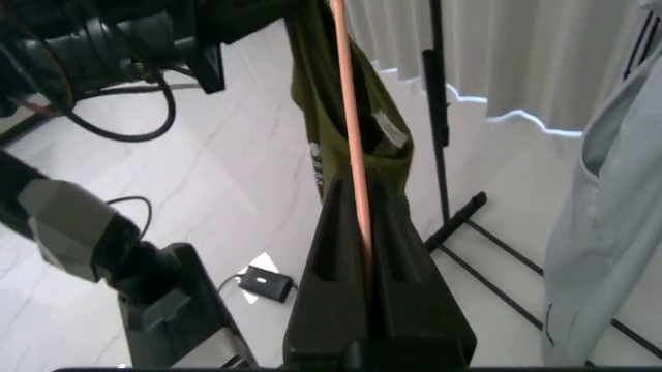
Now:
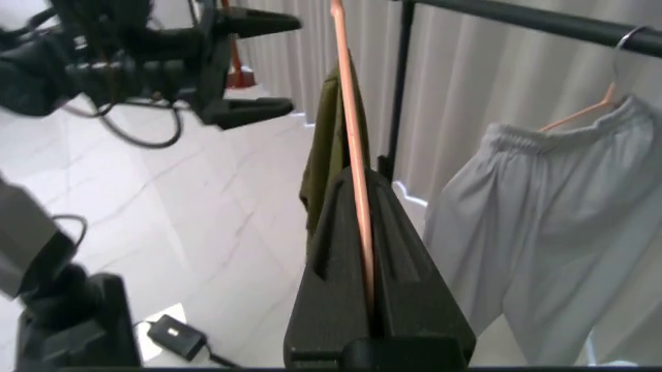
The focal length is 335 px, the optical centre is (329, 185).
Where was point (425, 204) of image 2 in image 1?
[486, 97]
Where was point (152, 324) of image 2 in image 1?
[241, 277]
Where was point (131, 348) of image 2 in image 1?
[217, 308]
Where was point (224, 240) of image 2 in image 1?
[285, 186]
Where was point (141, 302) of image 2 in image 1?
[227, 259]
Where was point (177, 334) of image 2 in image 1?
[265, 281]
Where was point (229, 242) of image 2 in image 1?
[289, 187]
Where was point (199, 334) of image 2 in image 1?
[285, 277]
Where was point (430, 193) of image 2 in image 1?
[490, 83]
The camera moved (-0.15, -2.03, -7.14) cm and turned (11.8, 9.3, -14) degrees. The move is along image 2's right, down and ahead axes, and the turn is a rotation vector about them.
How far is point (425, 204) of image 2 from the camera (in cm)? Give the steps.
Same point in image 1: (486, 97)
Lens distortion: small
With the camera's turn undone = (486, 97) rotated by (-11.8, -9.3, 14) degrees = (429, 201)
Shift in x = 429 - 425 = 4 px, too small to triangulate
Depth ≈ 174.3 cm
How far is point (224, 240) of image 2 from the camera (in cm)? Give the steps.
Same point in image 1: (285, 186)
Lens distortion: small
With the camera's turn undone = (285, 186) rotated by (-11.8, -9.3, 14) degrees = (219, 238)
Shift in x = 219 - 224 = -5 px, too small to triangulate
Depth ≈ 164.8 cm
